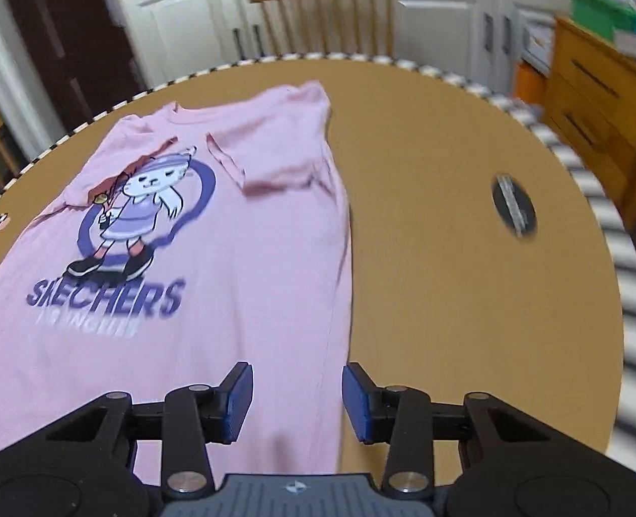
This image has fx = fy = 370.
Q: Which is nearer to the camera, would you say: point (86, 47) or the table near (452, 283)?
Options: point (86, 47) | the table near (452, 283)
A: the table near (452, 283)
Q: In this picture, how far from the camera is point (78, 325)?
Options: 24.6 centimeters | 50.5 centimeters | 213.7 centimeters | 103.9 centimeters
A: 24.6 centimeters
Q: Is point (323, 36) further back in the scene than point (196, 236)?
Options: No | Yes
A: Yes
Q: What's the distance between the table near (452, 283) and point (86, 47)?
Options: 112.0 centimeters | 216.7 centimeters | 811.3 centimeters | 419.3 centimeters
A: 216.7 centimeters
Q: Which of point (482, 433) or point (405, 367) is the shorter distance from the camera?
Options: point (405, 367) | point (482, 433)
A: point (482, 433)
